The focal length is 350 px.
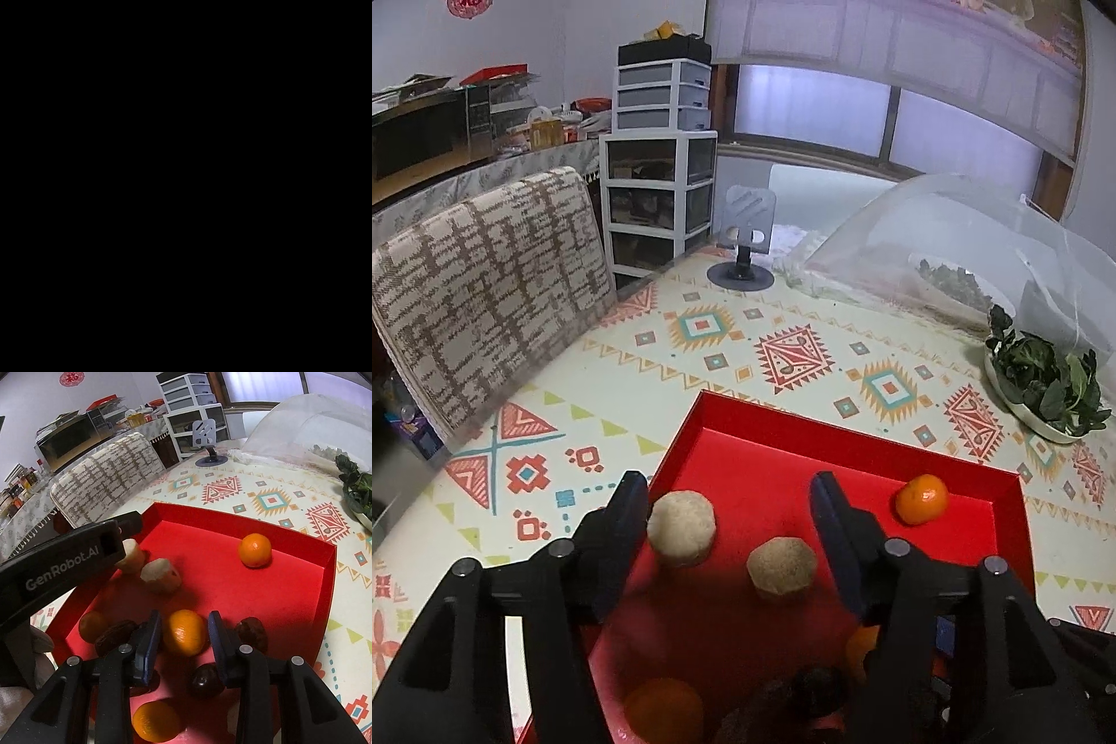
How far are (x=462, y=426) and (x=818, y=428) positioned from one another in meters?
0.26

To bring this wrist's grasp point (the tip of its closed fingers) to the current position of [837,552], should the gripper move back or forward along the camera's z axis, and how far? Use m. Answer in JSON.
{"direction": "back", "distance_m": 0.044}

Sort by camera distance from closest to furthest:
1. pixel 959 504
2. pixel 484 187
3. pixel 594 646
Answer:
pixel 594 646 < pixel 959 504 < pixel 484 187

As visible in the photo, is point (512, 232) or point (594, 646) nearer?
point (594, 646)

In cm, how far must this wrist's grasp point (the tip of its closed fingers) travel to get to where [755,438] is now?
9.4

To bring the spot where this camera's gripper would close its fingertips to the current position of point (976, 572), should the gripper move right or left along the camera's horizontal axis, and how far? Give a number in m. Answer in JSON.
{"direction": "right", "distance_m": 0.064}

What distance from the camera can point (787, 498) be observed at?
195mm

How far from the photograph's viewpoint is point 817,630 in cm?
13.7

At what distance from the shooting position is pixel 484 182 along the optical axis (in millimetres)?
709

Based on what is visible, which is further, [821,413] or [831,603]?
[821,413]

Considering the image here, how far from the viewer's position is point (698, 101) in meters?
1.04

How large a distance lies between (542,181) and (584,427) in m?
0.41

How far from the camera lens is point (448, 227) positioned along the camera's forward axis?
0.921 feet

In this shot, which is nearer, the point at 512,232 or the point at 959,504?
the point at 959,504

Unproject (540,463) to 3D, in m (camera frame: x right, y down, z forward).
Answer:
(-0.131, 0.058, 0.194)

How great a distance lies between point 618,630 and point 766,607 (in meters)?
0.07

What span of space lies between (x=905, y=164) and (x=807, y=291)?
1202 millimetres

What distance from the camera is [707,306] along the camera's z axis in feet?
1.17

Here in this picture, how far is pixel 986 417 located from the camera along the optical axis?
0.893 ft

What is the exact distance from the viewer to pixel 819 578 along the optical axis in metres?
0.16

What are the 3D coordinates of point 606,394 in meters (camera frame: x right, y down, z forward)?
(-0.103, 0.016, 0.248)

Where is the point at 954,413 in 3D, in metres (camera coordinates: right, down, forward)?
(0.187, 0.035, 0.272)

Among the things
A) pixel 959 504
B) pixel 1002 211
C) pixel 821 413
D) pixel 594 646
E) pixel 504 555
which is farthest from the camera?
pixel 1002 211

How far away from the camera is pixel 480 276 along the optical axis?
33.9 centimetres

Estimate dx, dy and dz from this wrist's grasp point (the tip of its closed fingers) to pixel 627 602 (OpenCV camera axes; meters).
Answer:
(-0.050, 0.072, 0.010)

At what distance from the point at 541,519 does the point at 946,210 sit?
0.53 metres

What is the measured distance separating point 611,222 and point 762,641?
151.4cm
